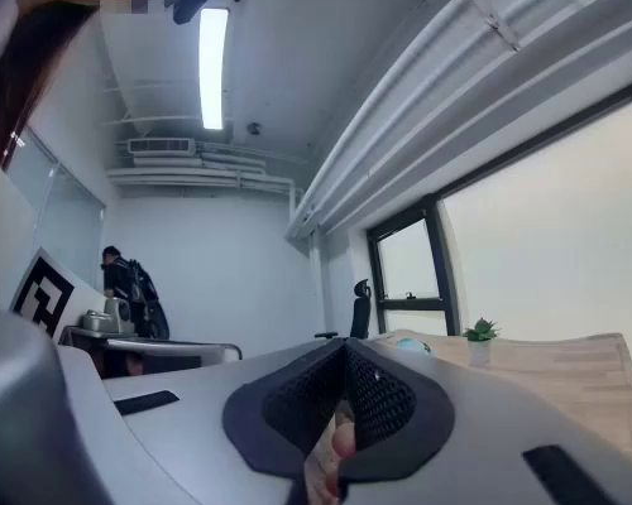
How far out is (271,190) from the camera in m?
2.781

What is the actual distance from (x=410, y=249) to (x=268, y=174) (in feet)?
7.313

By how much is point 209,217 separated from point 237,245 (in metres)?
0.598

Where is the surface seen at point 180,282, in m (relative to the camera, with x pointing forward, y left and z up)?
(2.336, 1.821, -0.397)

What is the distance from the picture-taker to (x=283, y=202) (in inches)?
118.30

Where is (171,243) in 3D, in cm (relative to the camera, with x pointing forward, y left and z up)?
(241.6, 203.1, 12.0)

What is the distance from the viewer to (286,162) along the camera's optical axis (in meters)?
2.855

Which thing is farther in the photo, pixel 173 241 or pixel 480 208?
pixel 173 241

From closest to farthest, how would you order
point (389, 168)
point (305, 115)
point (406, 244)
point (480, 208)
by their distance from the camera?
point (480, 208) → point (389, 168) → point (406, 244) → point (305, 115)

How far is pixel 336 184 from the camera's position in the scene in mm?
1598

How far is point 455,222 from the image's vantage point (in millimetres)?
1199

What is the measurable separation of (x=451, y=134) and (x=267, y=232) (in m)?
2.523

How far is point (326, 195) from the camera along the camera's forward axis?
1.793 m

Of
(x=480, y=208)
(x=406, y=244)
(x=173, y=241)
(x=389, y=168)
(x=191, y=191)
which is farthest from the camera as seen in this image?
(x=191, y=191)

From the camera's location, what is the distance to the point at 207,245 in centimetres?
255.3

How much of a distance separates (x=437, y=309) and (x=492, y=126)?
1311mm

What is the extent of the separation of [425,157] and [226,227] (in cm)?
259.4

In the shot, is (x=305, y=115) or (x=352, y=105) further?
(x=305, y=115)

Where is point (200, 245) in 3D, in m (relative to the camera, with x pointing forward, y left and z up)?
(2.521, 1.614, 0.089)

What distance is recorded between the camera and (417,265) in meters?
1.559

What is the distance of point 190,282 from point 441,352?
9.195 ft

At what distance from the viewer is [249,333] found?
2.414 meters
